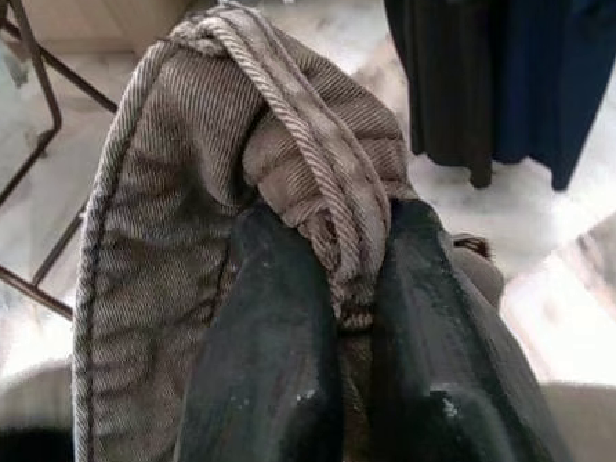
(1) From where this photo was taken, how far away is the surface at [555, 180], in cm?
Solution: 78.3 cm
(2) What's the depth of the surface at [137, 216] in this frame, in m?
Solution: 0.094 m
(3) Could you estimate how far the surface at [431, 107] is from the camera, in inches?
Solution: 29.8 in
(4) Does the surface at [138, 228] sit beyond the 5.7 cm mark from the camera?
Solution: yes
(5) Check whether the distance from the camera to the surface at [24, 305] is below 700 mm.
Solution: no
